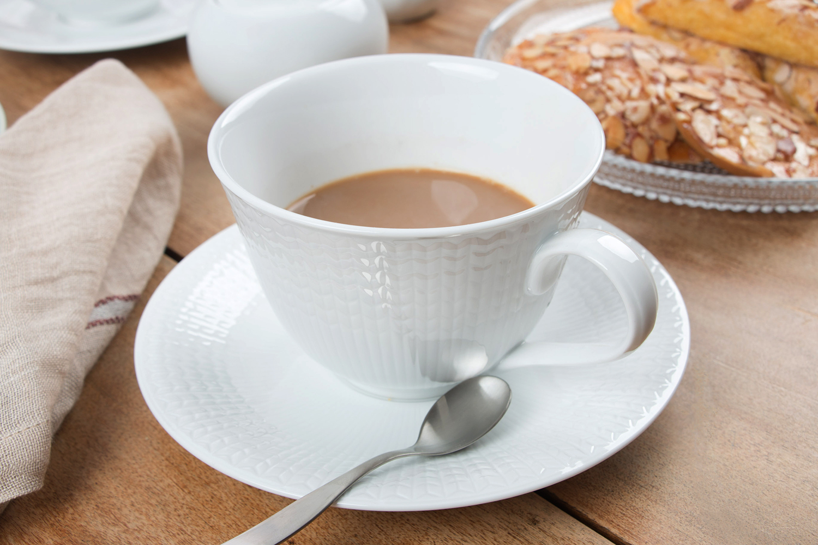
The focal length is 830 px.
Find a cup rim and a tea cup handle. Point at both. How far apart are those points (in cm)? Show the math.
Cup rim: at (367, 230), depth ≈ 20.3 cm
Tea cup handle: at (621, 278), depth ≈ 20.9 cm
Gap across the image ≈ 6.5 cm
Depth gap = 20.9 - 20.3 = 0.6 cm
Distance = √(gap across the image² + depth gap²) = √(6.5² + 0.6²) = 6.5 cm
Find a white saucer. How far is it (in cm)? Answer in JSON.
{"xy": [338, 425], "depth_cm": 24.3}
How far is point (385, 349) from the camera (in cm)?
23.3
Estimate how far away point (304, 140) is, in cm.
28.6
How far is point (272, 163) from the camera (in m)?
0.277
